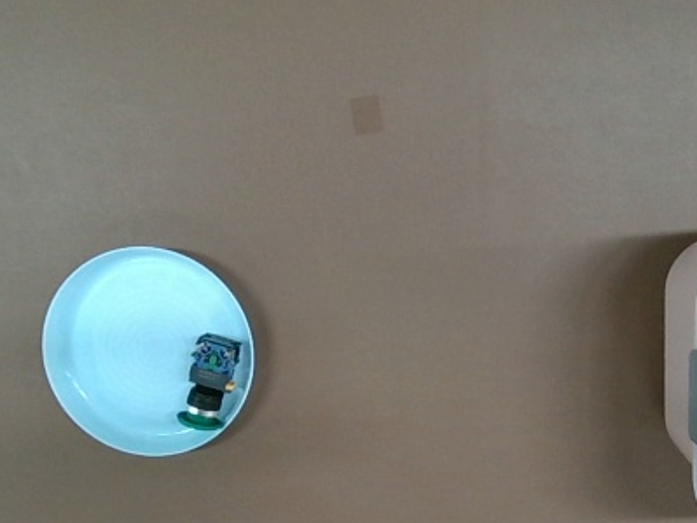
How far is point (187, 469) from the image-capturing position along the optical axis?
615 mm

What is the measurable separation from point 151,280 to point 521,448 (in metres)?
0.359

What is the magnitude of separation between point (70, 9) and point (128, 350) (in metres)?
0.288

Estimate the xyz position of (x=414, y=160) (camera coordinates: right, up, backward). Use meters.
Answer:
(0.056, 0.083, -0.575)

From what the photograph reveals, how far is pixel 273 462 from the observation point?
608 mm

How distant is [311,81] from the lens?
0.577 metres

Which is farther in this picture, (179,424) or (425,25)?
(179,424)

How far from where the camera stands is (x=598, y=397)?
1.893 feet

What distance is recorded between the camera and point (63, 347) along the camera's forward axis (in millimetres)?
609

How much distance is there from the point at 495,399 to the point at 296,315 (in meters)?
0.190

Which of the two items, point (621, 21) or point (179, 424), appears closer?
point (621, 21)

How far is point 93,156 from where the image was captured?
59.8 cm

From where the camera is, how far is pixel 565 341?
0.576 metres

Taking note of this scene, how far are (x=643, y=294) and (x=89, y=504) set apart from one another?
53.8cm

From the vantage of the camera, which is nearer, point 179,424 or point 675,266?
point 675,266

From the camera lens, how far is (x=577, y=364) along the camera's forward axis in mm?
576

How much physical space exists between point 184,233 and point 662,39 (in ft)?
1.401

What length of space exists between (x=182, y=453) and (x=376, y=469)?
0.178 meters

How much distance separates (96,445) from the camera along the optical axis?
0.621m

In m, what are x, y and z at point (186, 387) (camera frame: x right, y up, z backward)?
(-0.145, -0.113, -0.605)

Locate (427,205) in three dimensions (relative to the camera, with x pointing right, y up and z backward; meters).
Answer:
(0.067, 0.046, -0.577)
